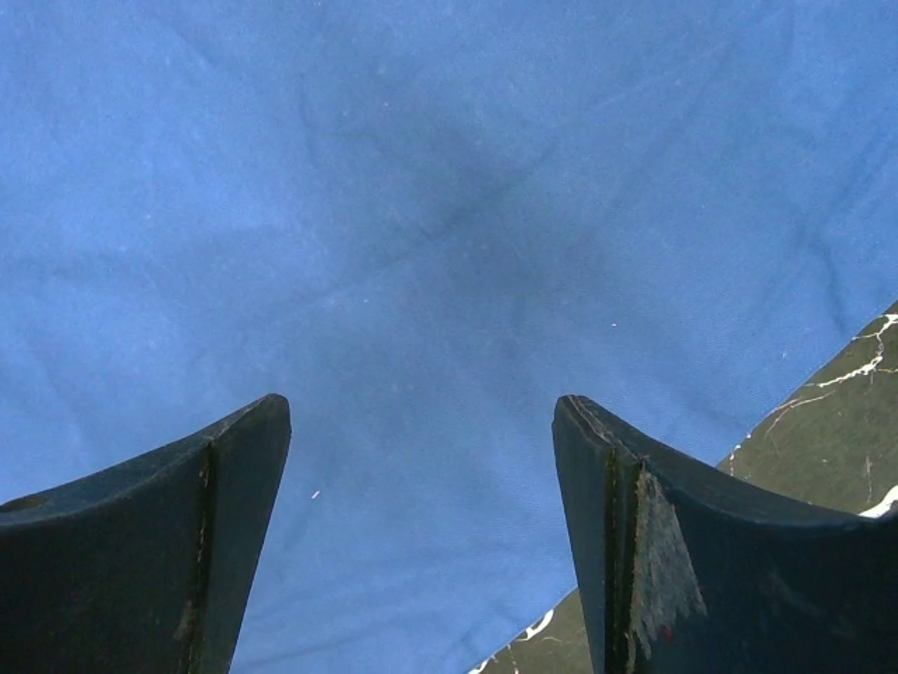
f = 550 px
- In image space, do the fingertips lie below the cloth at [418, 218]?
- Yes
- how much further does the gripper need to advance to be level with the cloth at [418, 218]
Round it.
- Roughly 0.10 m
